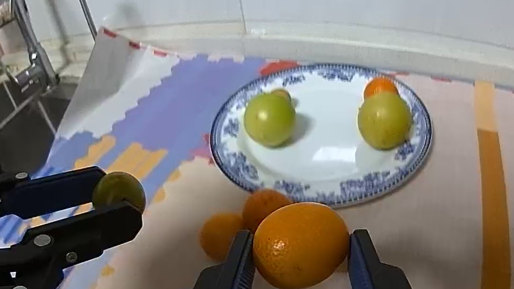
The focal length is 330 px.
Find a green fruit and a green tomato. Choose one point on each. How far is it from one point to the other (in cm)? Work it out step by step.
Green fruit: pixel (383, 114), depth: about 27.6 cm
Green tomato: pixel (117, 186), depth: about 13.4 cm
Offset across the image: about 16.3 cm
Depth offset = 27.6 - 13.4 = 14.2 cm
Distance = sqrt(offset across the image^2 + depth offset^2) = sqrt(16.3^2 + 14.2^2) = 21.6 cm
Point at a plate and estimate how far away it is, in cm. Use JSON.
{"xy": [327, 165], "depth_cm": 29.3}
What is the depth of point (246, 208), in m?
0.225
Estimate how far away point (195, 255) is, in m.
0.236
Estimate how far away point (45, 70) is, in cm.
54.3
